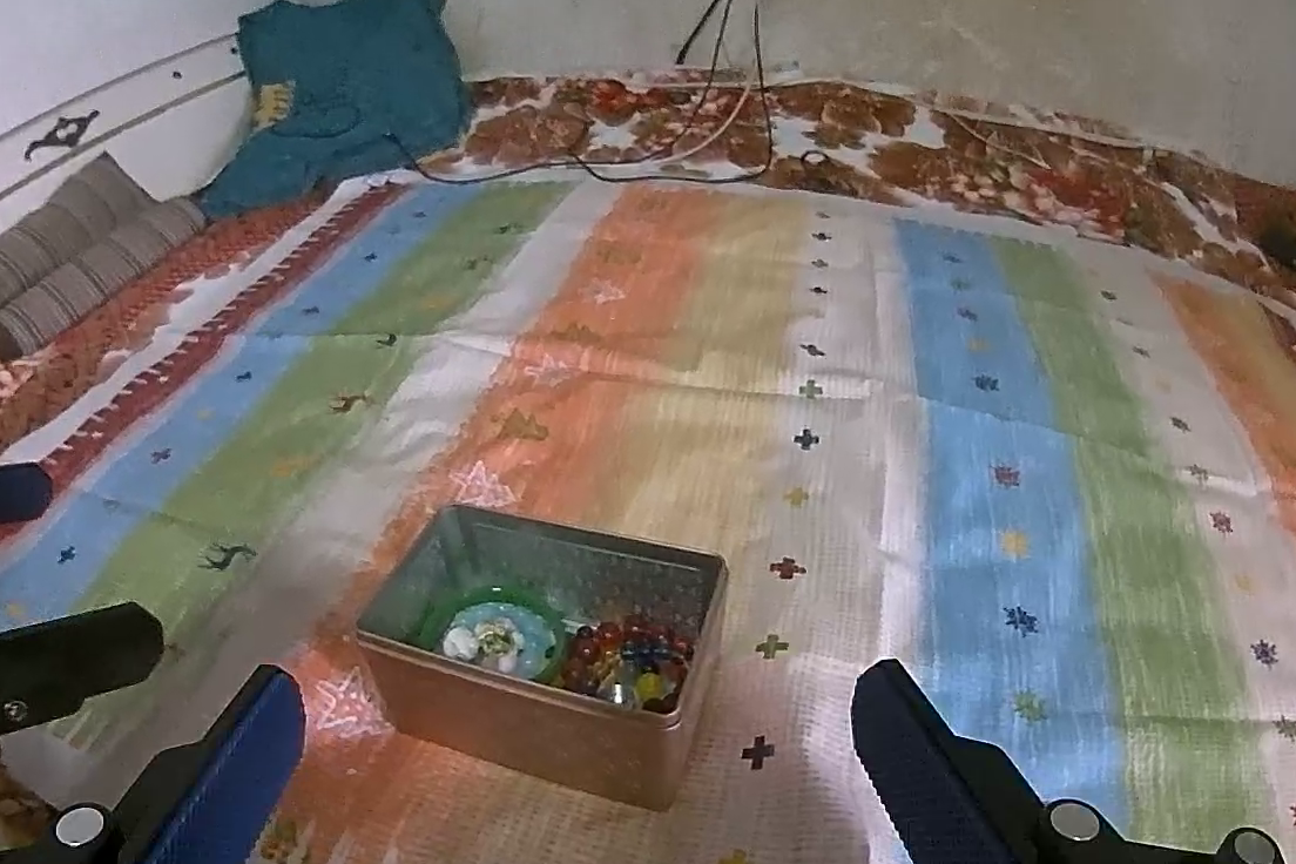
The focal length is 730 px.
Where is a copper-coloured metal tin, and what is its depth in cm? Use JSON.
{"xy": [534, 730], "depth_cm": 27.4}
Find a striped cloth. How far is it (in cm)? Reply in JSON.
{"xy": [945, 443], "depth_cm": 44.1}
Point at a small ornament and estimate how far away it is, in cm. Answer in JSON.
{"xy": [500, 632], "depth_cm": 36.1}
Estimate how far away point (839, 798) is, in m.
0.266
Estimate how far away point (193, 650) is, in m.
0.350
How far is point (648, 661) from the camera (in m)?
0.341
